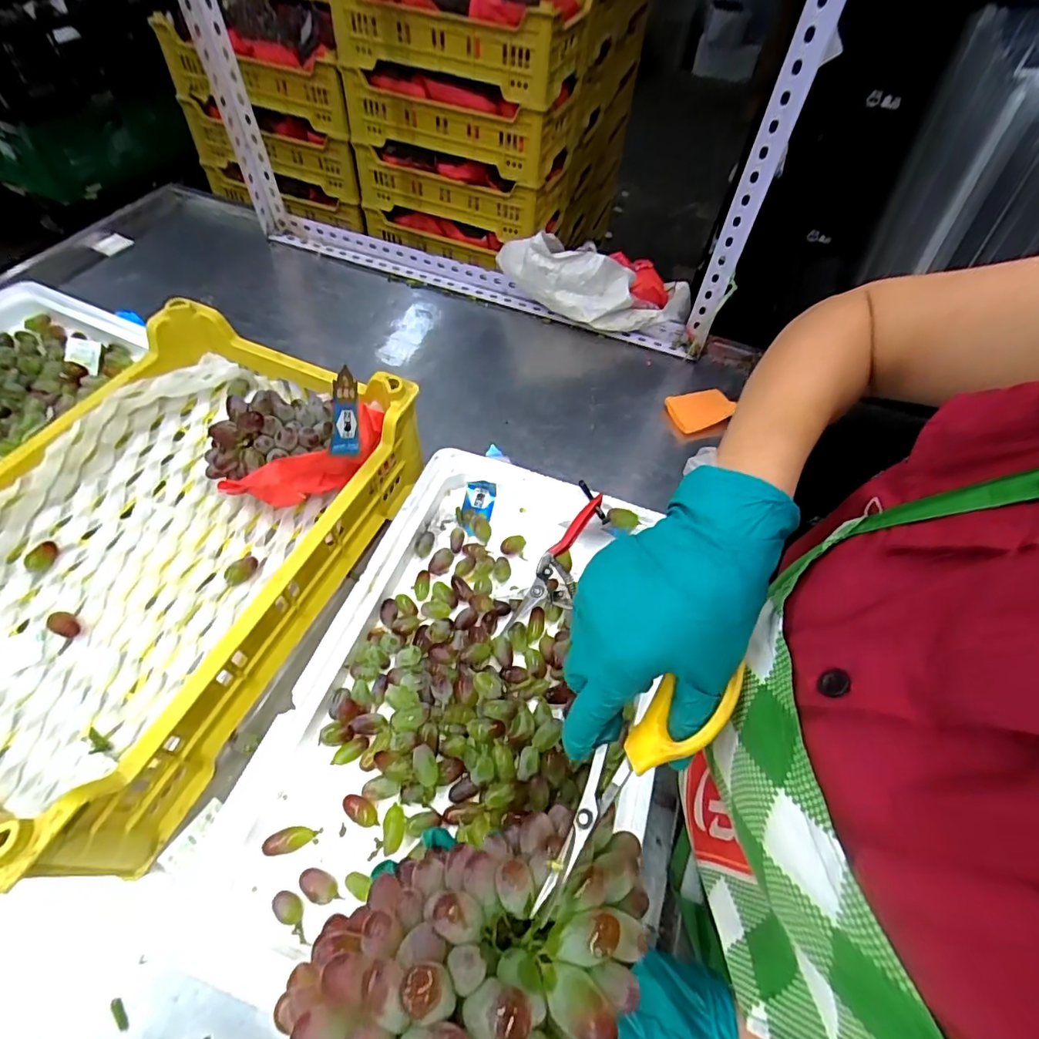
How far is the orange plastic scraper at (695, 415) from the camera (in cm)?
69.3
